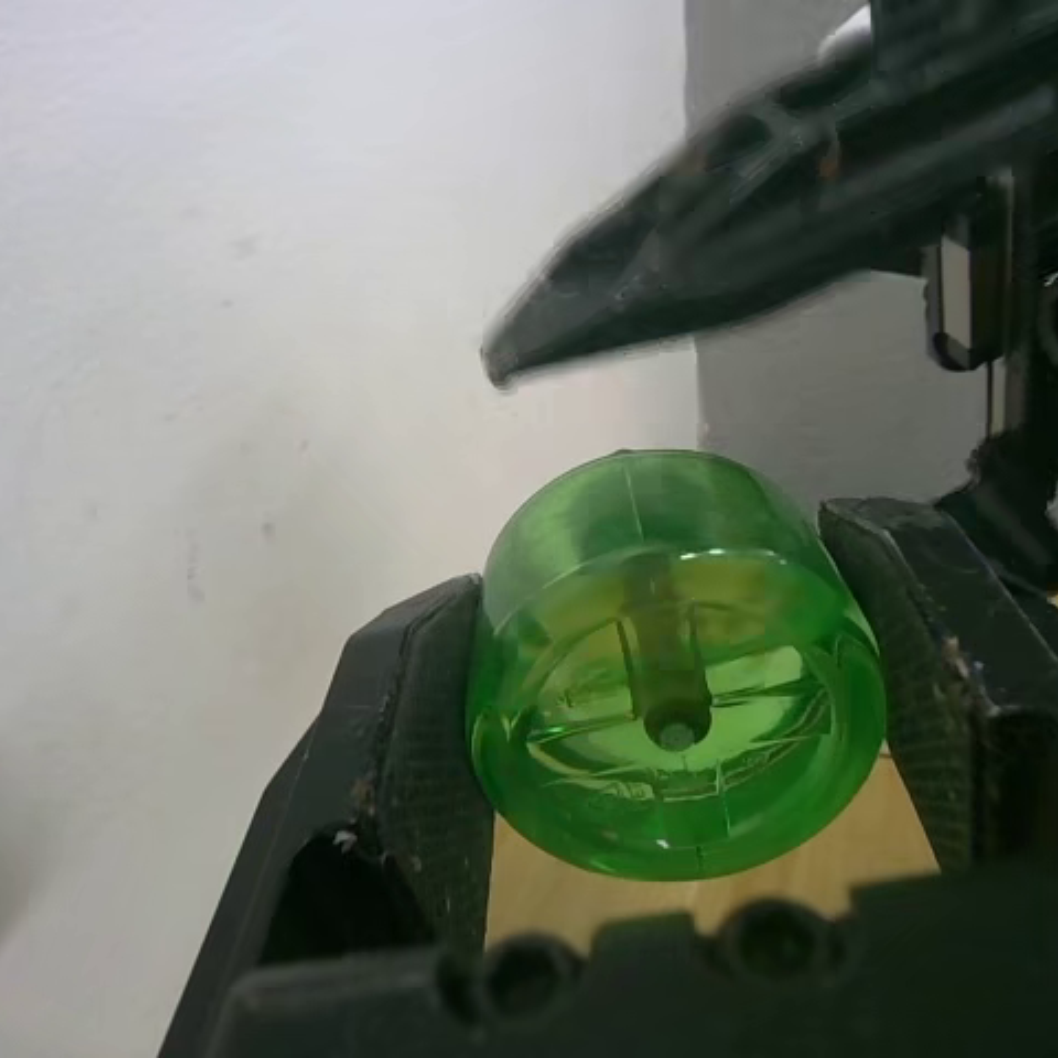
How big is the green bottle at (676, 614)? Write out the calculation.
Physical span: about 4.7 cm
Endpoints: (676, 452), (676, 878)
Span in pixels = 878 - 452 = 426 px
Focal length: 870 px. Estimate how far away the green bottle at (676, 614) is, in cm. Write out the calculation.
Distance = focal length * physical span / span in pixels = 870 * 4.7 / 426 = 9.6 cm
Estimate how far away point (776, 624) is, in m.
0.09
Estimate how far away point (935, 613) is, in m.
0.07
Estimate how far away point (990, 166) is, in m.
0.09
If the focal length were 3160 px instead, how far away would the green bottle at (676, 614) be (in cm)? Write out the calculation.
Distance = focal length * physical span / span in pixels = 3160 * 4.7 / 426 = 34.9 cm
